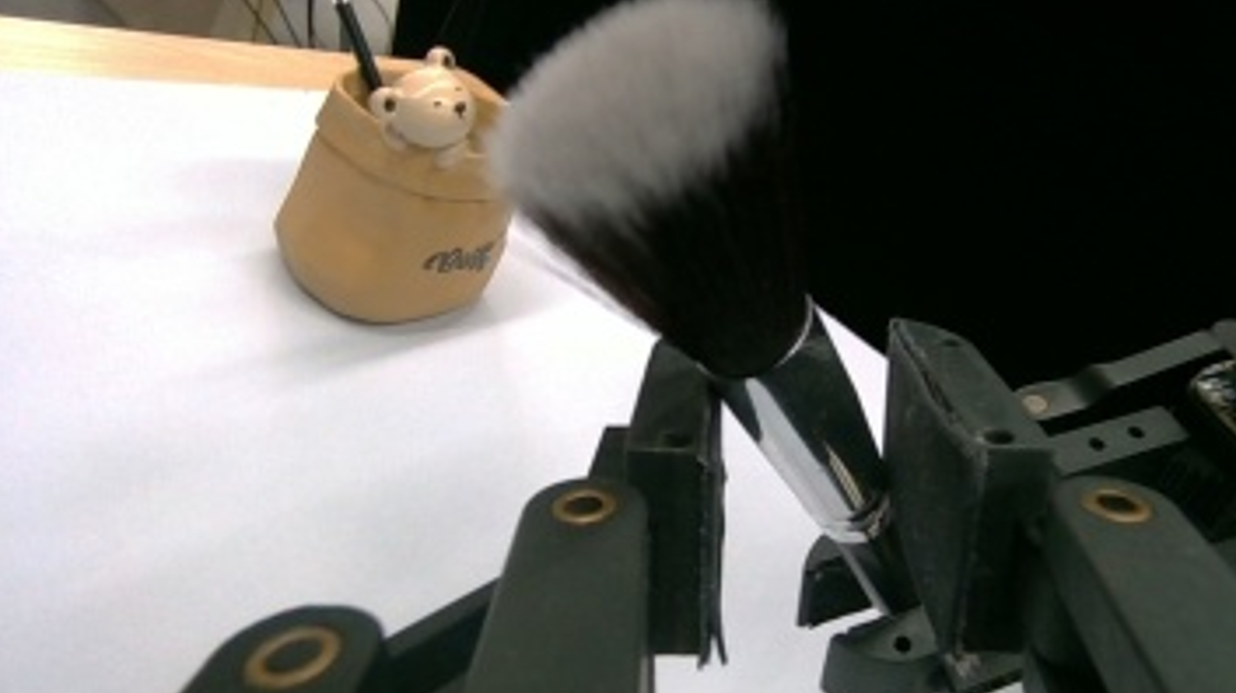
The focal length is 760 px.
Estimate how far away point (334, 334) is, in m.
0.280
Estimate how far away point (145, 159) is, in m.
0.307
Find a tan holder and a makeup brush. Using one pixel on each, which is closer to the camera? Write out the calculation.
Tan holder: at (393, 215), depth ≈ 26.8 cm
Makeup brush: at (688, 187), depth ≈ 6.7 cm
Compare the depths: 6.7 < 26.8
Closer: makeup brush
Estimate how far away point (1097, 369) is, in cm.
17.8
